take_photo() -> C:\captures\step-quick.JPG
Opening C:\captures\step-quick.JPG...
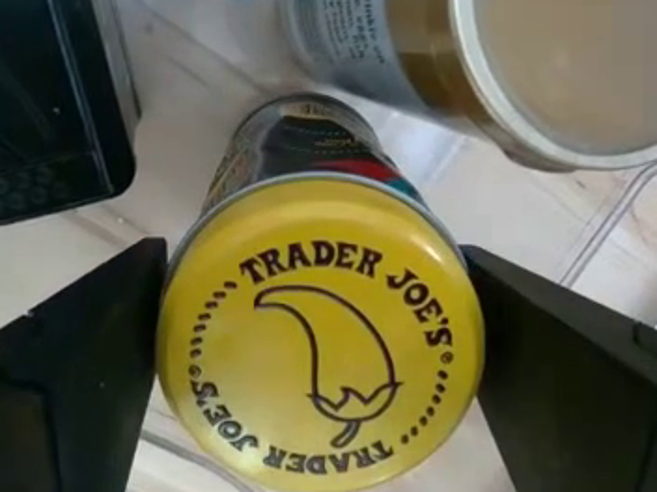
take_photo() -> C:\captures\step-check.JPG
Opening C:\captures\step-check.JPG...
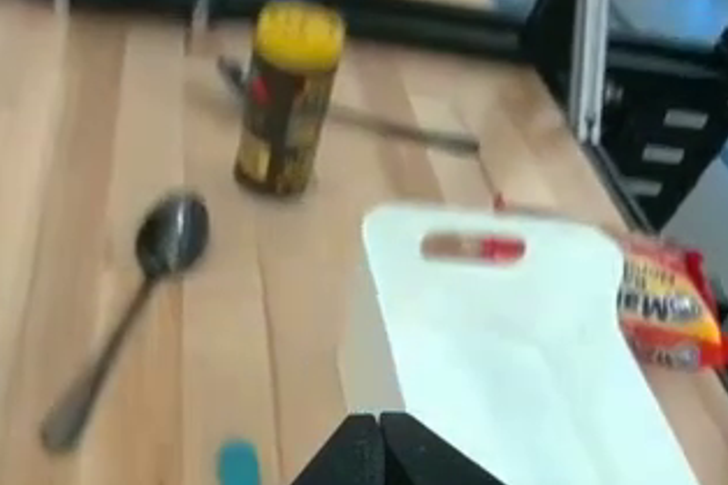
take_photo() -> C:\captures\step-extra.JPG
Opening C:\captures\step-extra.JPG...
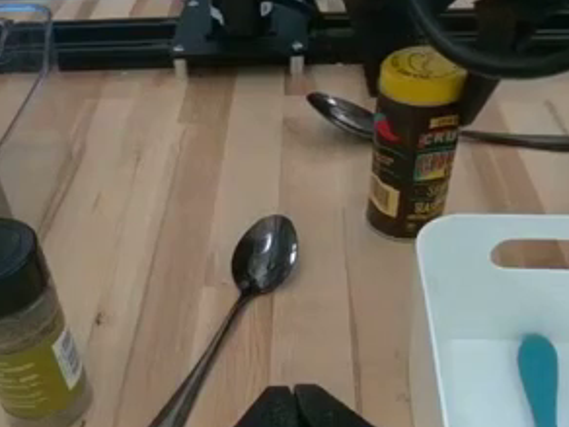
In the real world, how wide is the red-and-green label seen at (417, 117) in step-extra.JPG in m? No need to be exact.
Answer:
roughly 0.04 meters
